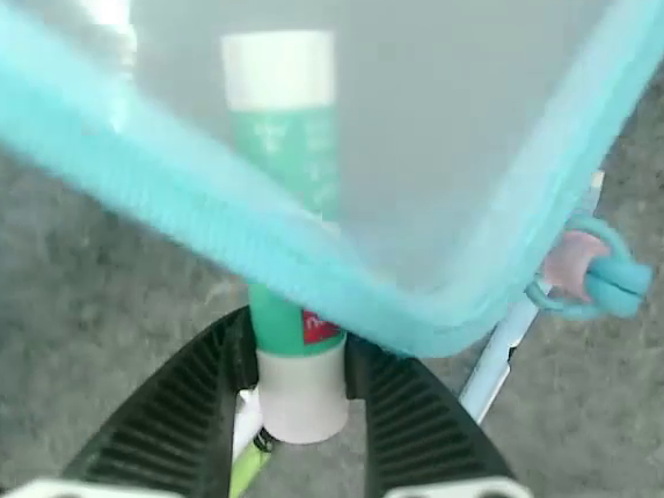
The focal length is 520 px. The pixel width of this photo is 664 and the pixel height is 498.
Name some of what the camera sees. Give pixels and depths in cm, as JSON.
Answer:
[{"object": "green glue stick", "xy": [296, 403], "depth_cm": 12.2}]

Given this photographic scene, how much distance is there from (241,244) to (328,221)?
0.061ft

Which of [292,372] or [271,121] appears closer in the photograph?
[271,121]

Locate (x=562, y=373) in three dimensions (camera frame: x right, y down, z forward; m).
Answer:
(0.098, 0.053, 0.223)

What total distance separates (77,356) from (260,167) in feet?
0.55

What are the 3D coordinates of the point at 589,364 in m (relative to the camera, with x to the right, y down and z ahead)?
(0.108, 0.048, 0.221)

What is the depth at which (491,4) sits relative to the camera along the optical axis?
168 mm

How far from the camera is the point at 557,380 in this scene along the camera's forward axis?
224mm

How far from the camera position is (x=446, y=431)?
93mm

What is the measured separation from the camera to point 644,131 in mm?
184

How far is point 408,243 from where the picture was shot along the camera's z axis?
0.654 ft

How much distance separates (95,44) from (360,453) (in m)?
0.20

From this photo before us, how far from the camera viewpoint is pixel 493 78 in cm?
17.6

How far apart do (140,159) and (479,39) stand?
0.412 ft

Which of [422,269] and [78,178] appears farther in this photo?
[422,269]

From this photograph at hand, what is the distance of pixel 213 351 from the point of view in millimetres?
114

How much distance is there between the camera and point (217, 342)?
0.12 m

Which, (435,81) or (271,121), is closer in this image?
(271,121)
